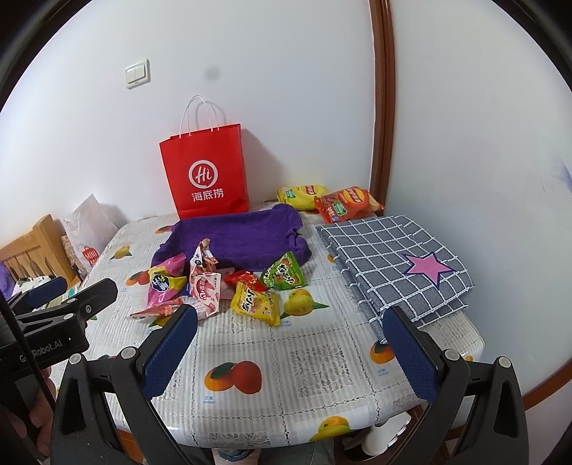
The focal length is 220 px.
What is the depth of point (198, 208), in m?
0.616
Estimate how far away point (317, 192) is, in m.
0.685
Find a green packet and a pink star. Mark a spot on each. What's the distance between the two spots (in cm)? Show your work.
Green packet: at (285, 275), depth ≈ 39.0 cm
Pink star: at (428, 265), depth ≈ 39.0 cm
Difference in the image plane ≈ 29.4 cm
Depth difference = 39.0 - 39.0 = 0.0 cm
Straight-line distance = √(difference in the image plane² + depth difference²) = √(29.4² + 0.0²) = 29.4 cm
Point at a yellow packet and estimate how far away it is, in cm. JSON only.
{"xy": [261, 306], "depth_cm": 33.5}
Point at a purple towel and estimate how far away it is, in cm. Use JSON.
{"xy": [251, 241], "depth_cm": 53.8}
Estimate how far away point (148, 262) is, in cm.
48.5
